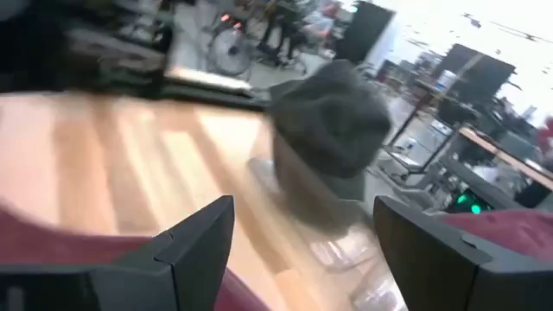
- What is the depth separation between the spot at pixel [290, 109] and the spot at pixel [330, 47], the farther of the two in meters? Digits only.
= 4.32
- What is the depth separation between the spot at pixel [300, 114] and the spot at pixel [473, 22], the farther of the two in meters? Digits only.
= 3.23
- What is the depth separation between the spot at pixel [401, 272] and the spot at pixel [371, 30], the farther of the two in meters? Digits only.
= 4.24
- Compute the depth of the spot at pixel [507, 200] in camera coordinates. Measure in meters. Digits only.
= 2.36
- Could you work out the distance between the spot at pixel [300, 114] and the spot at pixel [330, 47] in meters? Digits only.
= 4.75
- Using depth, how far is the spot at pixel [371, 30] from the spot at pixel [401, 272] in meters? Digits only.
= 4.89
